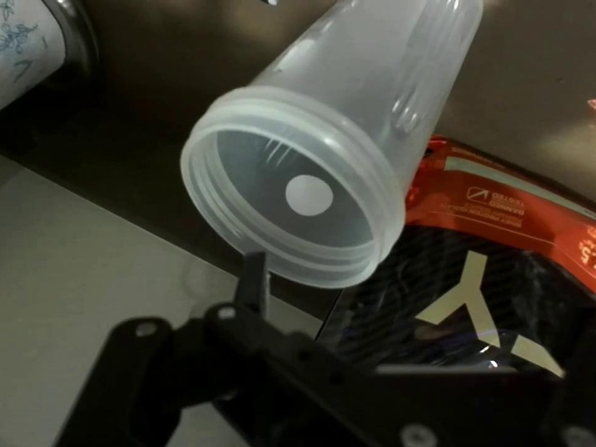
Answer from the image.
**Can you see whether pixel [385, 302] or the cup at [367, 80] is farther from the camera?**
Pixel [385, 302], I'd say.

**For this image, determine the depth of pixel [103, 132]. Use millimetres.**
535 millimetres.

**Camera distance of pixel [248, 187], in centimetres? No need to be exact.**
Looks like 21 centimetres.

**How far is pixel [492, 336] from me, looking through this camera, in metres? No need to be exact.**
Looks like 0.23 metres.

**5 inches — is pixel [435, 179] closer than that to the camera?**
no

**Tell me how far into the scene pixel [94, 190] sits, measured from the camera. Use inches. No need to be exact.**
About 19 inches from the camera.

